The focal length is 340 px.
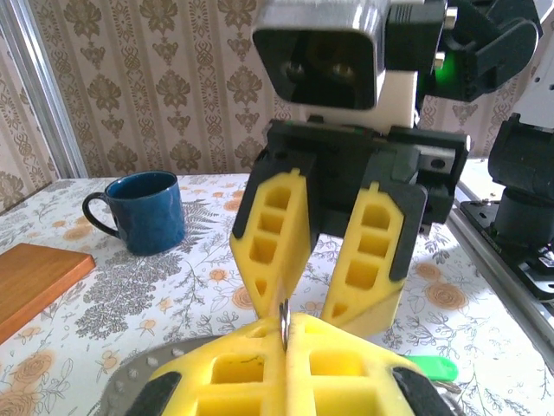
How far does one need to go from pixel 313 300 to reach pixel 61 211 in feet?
1.512

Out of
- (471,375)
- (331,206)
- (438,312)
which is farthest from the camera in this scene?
(438,312)

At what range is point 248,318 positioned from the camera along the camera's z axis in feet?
1.093

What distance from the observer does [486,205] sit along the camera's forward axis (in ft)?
1.595

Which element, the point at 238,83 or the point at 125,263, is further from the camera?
the point at 238,83

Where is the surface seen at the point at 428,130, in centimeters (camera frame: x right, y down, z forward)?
(6.6, -3.5, 15.0)

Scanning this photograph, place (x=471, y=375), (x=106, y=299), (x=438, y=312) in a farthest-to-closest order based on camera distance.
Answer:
1. (x=106, y=299)
2. (x=438, y=312)
3. (x=471, y=375)

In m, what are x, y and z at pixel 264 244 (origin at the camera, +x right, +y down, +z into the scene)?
(-0.006, 0.015, 0.139)

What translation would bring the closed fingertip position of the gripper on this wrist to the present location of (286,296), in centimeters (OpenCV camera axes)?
(0.1, 0.4, 5.3)

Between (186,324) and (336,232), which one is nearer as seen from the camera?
(336,232)

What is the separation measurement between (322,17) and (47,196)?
0.688 metres

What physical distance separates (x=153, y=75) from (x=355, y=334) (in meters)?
0.655

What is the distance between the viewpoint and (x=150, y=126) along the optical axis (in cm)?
69.1

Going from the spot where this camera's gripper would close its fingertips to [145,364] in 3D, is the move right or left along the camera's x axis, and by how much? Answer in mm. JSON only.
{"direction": "left", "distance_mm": 116}

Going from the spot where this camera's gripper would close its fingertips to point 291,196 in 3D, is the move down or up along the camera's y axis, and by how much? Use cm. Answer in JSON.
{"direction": "up", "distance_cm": 3.9}

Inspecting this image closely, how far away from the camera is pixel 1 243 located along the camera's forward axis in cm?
48.2

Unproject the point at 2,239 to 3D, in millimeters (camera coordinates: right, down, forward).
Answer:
(-407, 46, 489)

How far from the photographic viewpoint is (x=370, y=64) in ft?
0.352

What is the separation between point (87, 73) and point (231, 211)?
1.358ft

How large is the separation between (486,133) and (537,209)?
0.341m

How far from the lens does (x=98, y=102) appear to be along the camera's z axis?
675 mm

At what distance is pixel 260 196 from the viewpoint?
0.146 metres

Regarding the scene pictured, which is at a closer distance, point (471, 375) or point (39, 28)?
point (471, 375)

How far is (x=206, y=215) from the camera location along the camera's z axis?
1.724 ft

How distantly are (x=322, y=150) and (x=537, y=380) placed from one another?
263mm

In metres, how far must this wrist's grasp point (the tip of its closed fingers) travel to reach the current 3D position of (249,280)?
0.042

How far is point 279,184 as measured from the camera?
0.147m
